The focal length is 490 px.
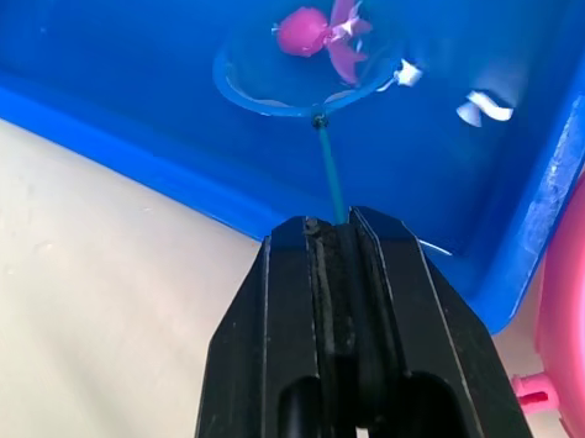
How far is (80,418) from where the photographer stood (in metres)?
0.256

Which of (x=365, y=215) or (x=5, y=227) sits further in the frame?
(x=5, y=227)

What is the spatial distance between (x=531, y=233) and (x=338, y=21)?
113 millimetres

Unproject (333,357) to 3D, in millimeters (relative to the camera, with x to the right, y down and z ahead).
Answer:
(5, 18, 62)

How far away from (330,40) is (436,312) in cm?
15.1

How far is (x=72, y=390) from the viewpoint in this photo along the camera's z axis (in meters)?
0.258

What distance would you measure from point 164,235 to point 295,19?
0.119 meters

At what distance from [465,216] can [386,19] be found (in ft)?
0.272

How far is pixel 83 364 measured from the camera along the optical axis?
0.256m

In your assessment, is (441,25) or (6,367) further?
(6,367)

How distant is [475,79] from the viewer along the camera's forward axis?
179 mm

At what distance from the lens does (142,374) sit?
0.801 feet

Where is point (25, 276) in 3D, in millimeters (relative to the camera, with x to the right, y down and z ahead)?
(-145, 32, 267)

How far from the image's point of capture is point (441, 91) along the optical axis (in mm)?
182

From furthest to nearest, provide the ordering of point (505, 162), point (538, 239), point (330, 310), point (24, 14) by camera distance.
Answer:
point (24, 14) → point (505, 162) → point (538, 239) → point (330, 310)

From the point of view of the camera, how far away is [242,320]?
6.6 centimetres

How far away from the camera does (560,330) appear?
0.115 meters
